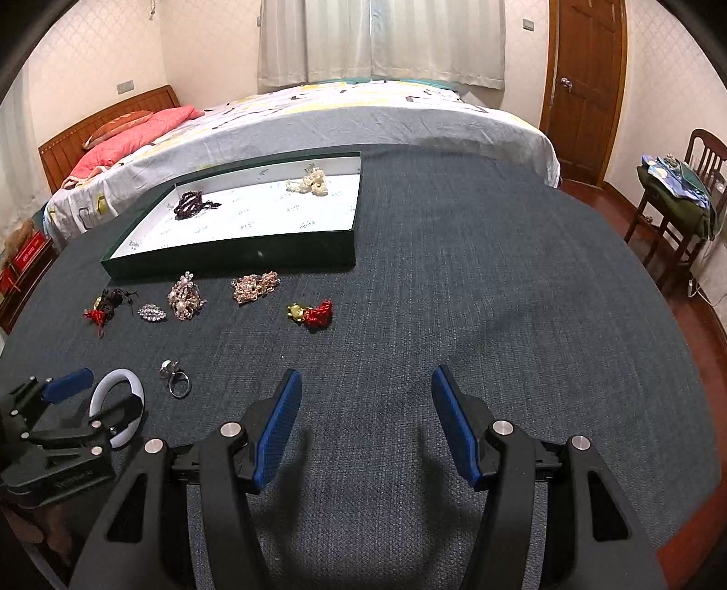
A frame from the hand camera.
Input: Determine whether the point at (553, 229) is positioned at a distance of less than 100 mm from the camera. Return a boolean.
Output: False
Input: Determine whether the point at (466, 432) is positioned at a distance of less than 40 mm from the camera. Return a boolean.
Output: False
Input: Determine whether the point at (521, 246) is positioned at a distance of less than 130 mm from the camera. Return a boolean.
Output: False
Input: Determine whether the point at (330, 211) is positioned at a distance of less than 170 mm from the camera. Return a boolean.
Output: False
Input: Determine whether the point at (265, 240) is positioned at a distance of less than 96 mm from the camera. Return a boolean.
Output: False
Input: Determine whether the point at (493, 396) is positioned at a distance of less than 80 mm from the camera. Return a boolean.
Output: False
